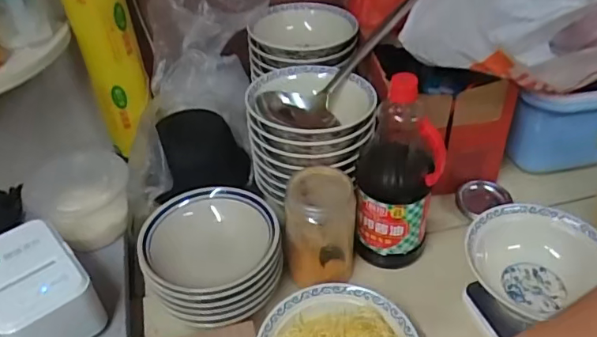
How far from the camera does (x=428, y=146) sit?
65.3 centimetres

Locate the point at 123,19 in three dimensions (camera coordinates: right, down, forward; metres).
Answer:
(-0.299, -0.255, 0.879)

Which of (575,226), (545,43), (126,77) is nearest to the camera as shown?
(545,43)

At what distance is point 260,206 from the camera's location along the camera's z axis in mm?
706

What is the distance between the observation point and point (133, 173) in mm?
806

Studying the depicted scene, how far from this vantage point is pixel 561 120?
794mm

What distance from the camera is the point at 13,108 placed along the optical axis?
3.066ft

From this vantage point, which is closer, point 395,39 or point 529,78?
point 529,78

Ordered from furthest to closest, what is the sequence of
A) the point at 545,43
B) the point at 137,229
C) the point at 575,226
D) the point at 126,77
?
the point at 126,77 → the point at 137,229 → the point at 575,226 → the point at 545,43

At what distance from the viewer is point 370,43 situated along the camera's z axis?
2.677 feet

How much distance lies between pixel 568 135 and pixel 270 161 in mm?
483

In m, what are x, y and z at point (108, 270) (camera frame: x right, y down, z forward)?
(-0.256, 0.138, 0.693)

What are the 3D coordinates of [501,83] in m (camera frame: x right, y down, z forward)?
(0.297, -0.125, 0.754)

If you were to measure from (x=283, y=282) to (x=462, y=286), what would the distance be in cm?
25.9

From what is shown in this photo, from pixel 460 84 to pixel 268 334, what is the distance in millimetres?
552

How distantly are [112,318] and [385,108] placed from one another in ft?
1.441

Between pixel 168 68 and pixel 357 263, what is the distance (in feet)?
1.522

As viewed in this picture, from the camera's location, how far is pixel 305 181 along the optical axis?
67.0 centimetres

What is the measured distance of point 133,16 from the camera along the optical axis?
3.035ft

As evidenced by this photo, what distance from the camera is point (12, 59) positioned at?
79.2cm

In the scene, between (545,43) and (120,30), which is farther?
(120,30)

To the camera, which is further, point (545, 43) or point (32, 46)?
point (32, 46)

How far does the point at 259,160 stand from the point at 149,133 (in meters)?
0.168
